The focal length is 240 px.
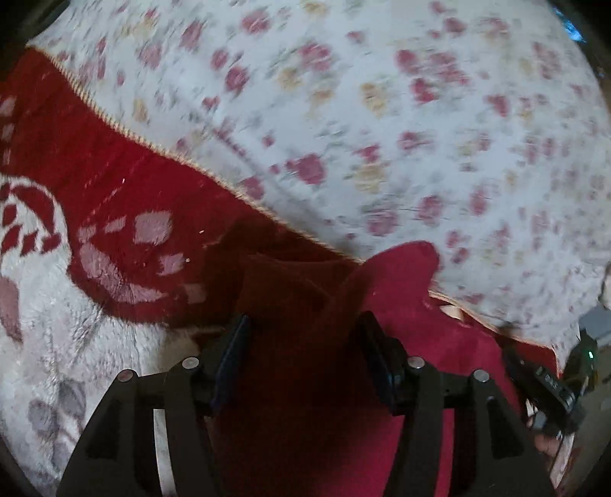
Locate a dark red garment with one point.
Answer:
[306,382]

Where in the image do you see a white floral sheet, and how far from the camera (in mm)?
(382, 115), 152 mm

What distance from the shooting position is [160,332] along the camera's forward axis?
0.345 feet

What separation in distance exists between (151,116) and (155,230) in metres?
0.119

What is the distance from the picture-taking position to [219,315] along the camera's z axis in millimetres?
129

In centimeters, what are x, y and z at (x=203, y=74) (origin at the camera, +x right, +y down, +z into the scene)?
(-8.2, -14.6, 13.3)

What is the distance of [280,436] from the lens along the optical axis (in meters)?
0.084

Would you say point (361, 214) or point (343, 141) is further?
point (361, 214)

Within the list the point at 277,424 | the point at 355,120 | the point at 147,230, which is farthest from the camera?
the point at 355,120

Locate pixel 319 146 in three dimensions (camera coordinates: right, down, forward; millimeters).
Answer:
(11, -84, 166)

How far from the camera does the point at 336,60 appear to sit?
0.443 feet

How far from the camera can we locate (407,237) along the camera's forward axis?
0.205 metres

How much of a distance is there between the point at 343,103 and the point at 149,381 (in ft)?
0.663

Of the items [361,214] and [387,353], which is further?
[361,214]

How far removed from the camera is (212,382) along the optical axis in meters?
0.066

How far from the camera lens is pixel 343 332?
10.9 centimetres

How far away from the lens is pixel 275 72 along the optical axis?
137 mm

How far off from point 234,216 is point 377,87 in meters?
0.156

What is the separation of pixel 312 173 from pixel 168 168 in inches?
4.79
